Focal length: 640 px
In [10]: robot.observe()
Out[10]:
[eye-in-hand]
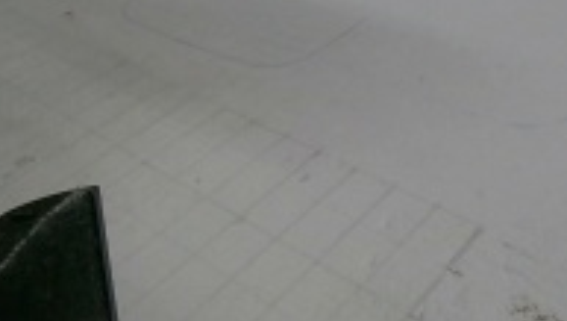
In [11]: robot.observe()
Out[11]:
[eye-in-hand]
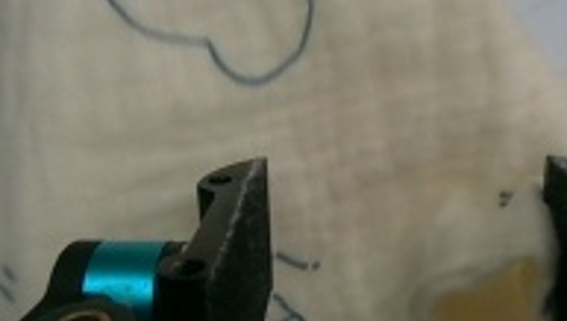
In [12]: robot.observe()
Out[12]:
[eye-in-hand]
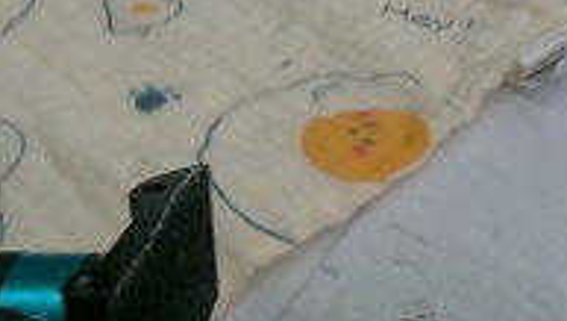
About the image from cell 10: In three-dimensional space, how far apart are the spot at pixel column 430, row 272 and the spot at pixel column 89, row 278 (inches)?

5.8 inches

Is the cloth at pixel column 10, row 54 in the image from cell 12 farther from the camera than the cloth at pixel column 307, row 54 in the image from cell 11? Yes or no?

yes

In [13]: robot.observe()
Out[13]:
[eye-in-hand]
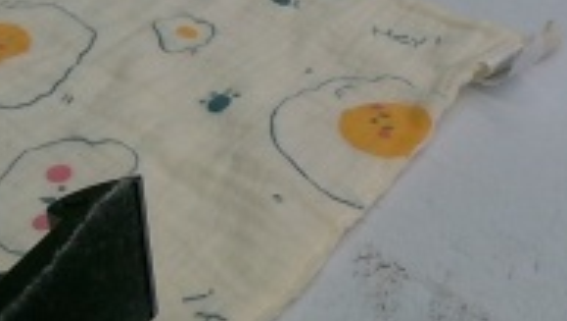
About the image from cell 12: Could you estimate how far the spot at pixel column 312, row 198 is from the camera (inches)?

7.1 inches

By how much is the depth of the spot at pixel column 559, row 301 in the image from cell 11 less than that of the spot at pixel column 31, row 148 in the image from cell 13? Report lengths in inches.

5.9 inches

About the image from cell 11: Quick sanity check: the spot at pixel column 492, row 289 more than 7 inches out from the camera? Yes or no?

no

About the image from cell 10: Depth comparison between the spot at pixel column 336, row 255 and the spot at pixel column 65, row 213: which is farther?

the spot at pixel column 336, row 255

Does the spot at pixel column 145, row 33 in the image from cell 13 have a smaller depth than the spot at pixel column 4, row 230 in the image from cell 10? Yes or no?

no

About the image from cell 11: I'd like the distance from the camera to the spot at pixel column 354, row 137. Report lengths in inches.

5.1 inches

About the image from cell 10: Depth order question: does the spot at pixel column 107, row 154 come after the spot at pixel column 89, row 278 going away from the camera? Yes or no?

yes

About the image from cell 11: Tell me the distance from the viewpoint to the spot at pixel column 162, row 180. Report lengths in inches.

5.1 inches

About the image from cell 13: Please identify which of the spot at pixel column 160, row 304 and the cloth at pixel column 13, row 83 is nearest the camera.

the spot at pixel column 160, row 304

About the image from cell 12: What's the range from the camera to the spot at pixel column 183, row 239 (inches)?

3.7 inches

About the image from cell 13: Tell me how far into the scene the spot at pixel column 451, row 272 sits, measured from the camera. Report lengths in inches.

7.8 inches

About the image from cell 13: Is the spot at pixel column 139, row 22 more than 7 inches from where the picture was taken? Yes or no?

yes

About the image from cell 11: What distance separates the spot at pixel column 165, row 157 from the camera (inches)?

5.2 inches

